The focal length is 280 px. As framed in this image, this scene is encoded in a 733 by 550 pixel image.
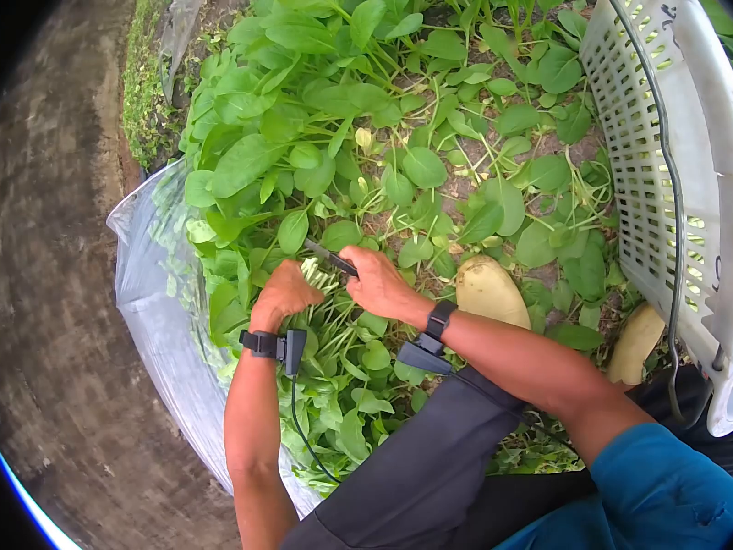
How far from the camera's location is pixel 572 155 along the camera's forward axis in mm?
282

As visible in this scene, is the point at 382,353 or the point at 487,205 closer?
the point at 487,205

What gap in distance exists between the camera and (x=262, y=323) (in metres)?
0.366

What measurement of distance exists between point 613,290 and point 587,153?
21.1 cm

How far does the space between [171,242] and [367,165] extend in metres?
0.872

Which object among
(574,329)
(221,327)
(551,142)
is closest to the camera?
(551,142)

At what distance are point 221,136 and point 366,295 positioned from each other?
1.139ft

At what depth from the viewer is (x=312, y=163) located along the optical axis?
0.341 metres

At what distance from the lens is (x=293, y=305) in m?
0.405

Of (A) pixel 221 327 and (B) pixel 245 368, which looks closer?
(B) pixel 245 368

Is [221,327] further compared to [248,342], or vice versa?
[221,327]

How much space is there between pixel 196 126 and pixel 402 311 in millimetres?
471

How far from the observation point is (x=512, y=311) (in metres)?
0.364

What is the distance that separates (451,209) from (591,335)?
287mm

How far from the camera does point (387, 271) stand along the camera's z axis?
1.289ft

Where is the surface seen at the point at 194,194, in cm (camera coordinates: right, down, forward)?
(-28.6, -13.1, 38.8)

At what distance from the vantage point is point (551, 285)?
367 mm

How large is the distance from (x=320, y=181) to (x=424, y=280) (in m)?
0.241

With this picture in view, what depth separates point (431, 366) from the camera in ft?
1.075

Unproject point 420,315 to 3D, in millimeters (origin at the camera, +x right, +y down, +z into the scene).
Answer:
(67, 51, 345)

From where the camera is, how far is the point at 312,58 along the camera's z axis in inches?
11.49

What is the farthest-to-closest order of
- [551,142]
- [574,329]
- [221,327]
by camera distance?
[221,327]
[574,329]
[551,142]

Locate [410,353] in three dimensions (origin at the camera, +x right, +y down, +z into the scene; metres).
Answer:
(0.053, 0.096, 0.331)
